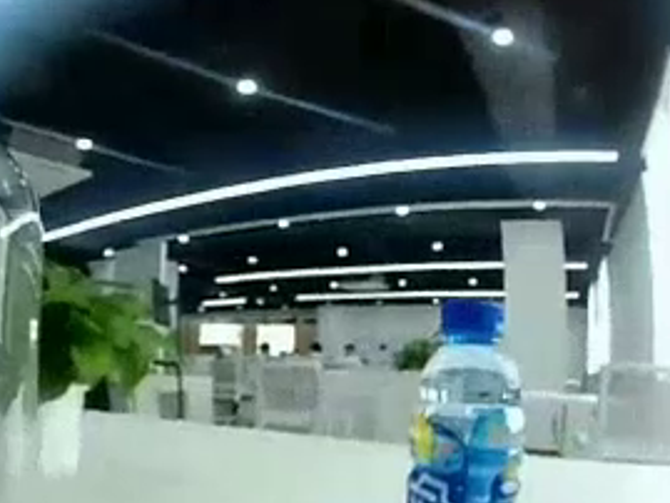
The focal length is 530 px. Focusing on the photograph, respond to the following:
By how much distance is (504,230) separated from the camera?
17.017 feet

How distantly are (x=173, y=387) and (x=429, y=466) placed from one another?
4192 mm

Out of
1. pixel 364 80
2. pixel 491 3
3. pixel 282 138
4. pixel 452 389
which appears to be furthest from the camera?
pixel 282 138

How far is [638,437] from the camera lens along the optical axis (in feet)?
5.917

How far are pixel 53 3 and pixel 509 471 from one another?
3066mm

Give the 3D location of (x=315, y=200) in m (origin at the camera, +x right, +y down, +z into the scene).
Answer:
(-0.177, -0.488, 5.024)

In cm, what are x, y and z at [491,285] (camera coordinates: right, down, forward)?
(164.4, 27.9, 535.4)

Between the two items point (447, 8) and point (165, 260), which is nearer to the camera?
point (447, 8)

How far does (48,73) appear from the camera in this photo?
2.951 m

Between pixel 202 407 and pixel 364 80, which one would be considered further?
pixel 202 407

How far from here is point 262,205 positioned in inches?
198.14

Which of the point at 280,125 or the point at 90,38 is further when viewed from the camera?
the point at 280,125

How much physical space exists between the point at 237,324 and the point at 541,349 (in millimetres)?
2974

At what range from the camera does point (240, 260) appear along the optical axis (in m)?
5.153

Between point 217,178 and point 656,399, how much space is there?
378.3cm

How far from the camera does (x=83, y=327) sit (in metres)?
0.612

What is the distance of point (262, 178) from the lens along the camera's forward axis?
447.5 centimetres

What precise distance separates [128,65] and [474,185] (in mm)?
3100

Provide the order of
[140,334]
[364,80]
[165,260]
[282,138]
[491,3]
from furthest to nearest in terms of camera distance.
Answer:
[165,260] → [282,138] → [364,80] → [491,3] → [140,334]

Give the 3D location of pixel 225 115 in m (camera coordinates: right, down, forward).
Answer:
(-0.749, -1.020, 3.735)

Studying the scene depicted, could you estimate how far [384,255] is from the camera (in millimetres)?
5315

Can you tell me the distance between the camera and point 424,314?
5112mm

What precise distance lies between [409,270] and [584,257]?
6.581ft
